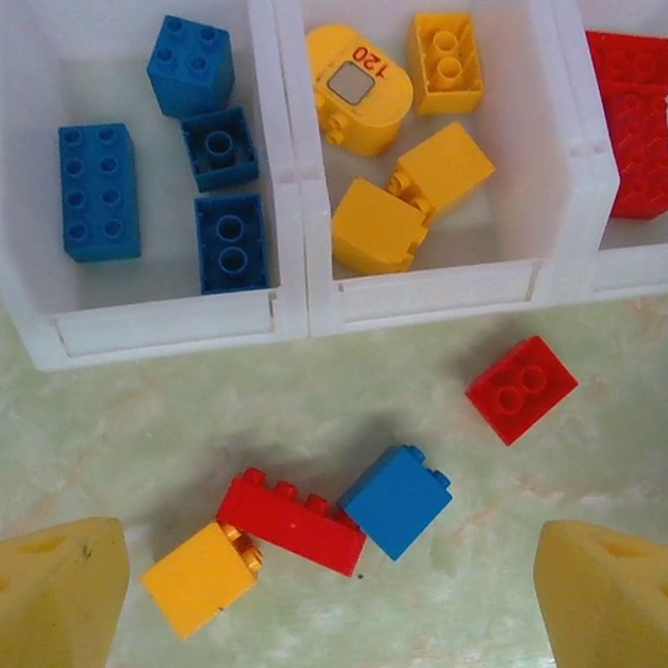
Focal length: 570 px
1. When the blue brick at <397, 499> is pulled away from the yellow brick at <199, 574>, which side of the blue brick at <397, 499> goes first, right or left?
right
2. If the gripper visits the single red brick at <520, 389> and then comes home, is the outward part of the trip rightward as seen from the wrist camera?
yes
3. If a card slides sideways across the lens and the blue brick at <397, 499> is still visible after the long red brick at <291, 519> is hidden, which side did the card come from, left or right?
left
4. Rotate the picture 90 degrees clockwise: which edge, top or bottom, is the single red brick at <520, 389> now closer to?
bottom
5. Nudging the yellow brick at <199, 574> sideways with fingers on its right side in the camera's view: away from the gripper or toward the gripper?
away from the gripper
